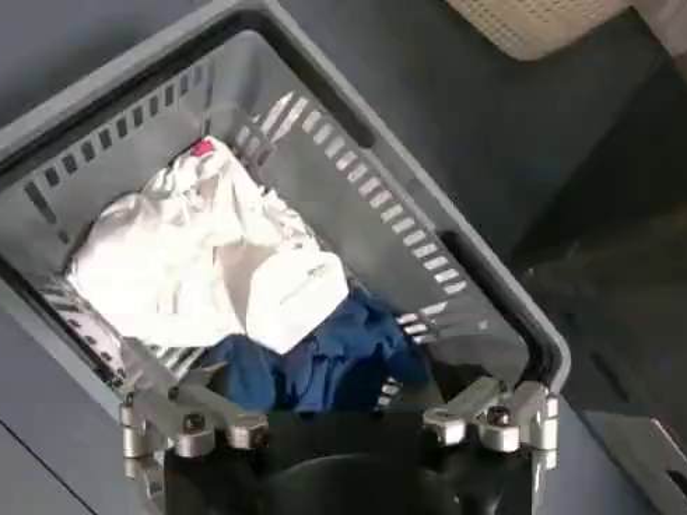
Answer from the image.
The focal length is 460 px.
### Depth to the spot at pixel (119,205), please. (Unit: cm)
Depth: 40.0 centimetres.

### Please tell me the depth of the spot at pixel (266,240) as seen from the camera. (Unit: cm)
Around 44.1 centimetres.

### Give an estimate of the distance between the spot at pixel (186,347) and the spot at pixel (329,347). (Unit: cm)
About 13.4 centimetres.

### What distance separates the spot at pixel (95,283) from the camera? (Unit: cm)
37.1 centimetres from the camera.

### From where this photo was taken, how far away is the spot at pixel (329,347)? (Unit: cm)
Roughly 44.3 centimetres from the viewpoint.

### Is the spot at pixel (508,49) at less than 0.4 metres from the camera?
No

